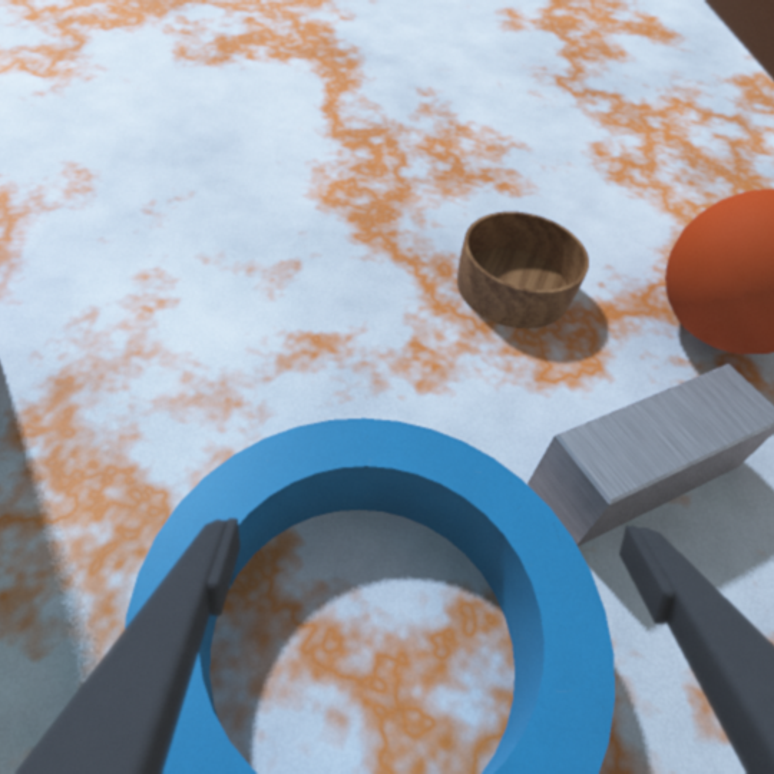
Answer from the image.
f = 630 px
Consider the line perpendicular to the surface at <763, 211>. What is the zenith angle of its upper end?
25°
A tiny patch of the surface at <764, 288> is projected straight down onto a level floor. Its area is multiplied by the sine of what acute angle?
26°
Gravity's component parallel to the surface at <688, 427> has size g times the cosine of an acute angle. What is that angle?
90°
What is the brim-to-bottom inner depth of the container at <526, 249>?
0.7 inches
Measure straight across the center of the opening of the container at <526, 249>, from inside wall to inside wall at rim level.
1.7 inches
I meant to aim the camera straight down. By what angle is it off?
40°
